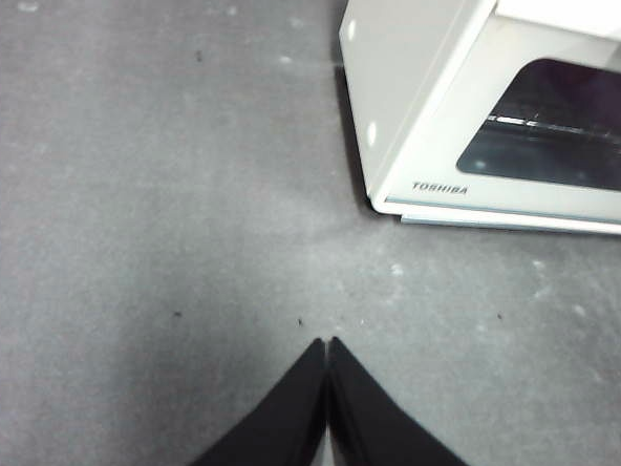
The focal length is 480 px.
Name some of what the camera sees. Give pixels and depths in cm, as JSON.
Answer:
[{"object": "oven", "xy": [488, 99], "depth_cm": 25.9}]

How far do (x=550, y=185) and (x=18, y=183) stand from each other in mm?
356

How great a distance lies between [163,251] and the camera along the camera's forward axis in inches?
12.21

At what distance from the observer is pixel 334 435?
104 mm

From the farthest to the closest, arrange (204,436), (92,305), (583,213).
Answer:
(583,213) → (92,305) → (204,436)

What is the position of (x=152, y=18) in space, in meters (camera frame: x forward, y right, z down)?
(0.452, -0.146, -0.199)

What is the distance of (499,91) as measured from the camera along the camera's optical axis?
10.05 inches

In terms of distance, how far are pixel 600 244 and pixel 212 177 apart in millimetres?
336

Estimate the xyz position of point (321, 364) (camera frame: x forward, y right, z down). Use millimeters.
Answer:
(104, 2, 29)

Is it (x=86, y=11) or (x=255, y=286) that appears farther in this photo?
(x=86, y=11)

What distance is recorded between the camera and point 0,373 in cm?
24.8

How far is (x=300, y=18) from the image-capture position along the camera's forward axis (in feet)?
1.683

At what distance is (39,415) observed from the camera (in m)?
0.241

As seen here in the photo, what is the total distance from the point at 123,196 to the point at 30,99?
0.112m

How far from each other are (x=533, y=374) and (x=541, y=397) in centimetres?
1.6

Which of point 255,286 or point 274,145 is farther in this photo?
point 274,145

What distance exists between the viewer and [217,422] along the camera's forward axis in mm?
257

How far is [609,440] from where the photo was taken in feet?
0.994
